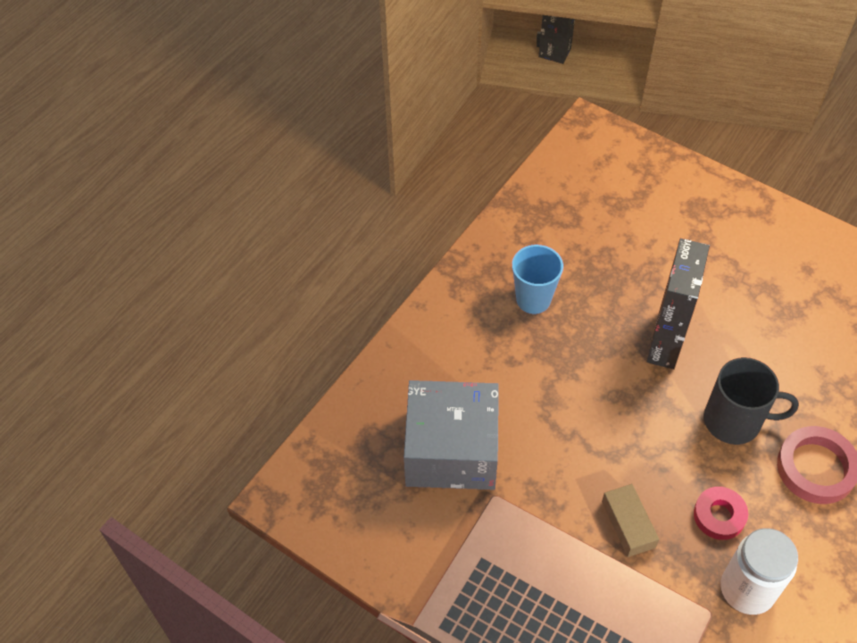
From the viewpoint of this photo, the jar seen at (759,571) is 4 feet away.
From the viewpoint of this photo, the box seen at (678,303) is 5 feet away.
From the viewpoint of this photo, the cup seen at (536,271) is 6 feet away.
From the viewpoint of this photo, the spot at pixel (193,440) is 8 feet away.
